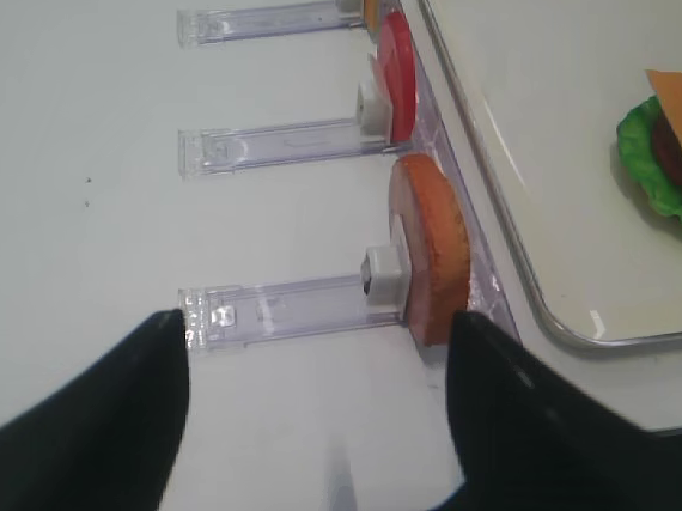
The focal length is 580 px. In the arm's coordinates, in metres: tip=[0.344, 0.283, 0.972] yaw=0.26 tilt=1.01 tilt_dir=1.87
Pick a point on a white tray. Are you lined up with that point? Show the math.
White tray: at (549, 26)
Spot straight below the gripper: (341, 503)
Gap right in the image ~ 0.177 m
Gap up in the image ~ 0.336 m
Image right, in the arm's axes = (cos(yaw), sin(yaw)) = (cos(0.26), sin(0.26)) = (0.966, 0.257)
Image up, in the arm's axes = (-sin(yaw), cos(yaw)) = (-0.257, 0.966)
Move = gap right * image right + gap up * image up = 0.177 * (0.966, 0.257) + 0.336 * (-0.257, 0.966) = (0.085, 0.370) m
New position = tip + move = (0.344, 0.283) + (0.085, 0.370) = (0.429, 0.653) m
Length of the move = sqrt(0.085**2 + 0.370**2) = 0.380 m
Lined up (within 0.02 m)? 0.380 >= 0.02, so no
